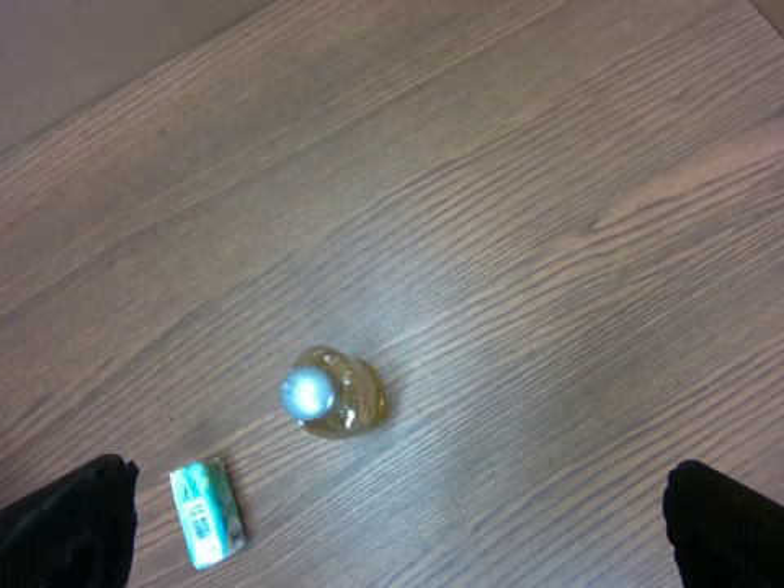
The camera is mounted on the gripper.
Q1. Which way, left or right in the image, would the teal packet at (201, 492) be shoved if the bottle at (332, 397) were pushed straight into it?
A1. left

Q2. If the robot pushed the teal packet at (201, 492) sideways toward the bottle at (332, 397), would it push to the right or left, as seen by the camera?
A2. right

